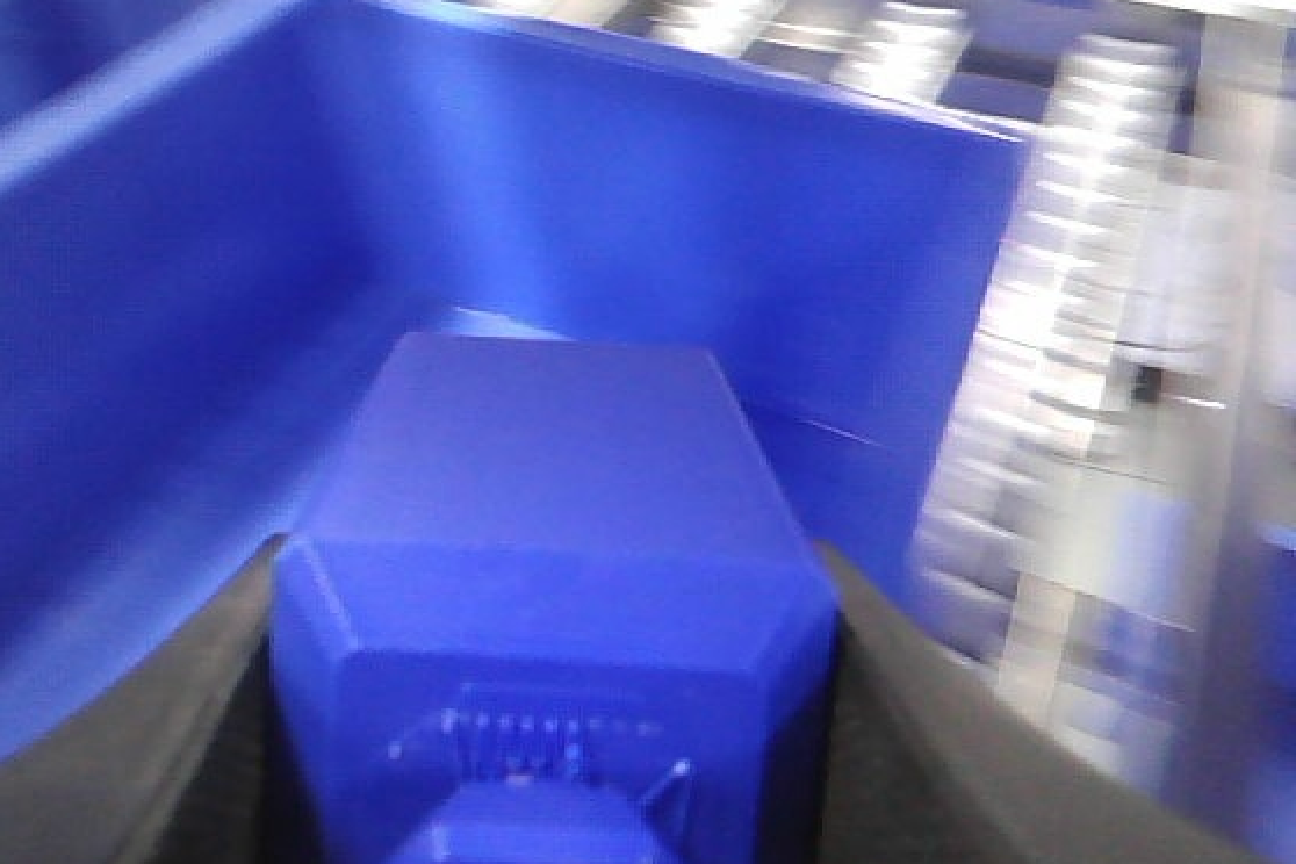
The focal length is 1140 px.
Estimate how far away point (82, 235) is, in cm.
45.0
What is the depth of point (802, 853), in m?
0.10
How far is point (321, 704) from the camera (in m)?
0.09
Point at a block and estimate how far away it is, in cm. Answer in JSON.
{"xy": [553, 607], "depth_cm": 9.4}
